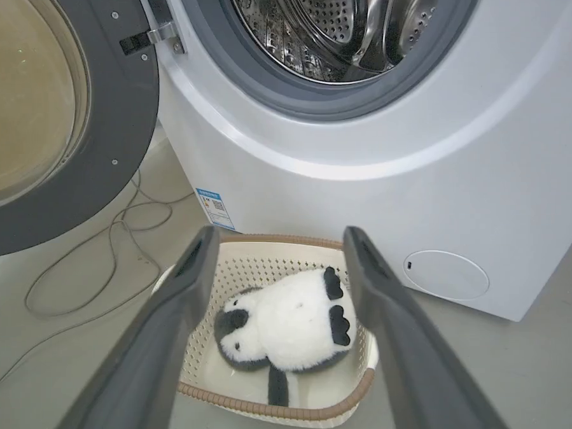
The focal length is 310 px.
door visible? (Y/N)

Y.

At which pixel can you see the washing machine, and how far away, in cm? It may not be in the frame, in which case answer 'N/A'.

[378, 181], 41 cm

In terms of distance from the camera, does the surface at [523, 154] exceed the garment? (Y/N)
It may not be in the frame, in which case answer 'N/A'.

N/A

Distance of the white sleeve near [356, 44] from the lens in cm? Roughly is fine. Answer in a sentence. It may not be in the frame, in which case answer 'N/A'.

N/A

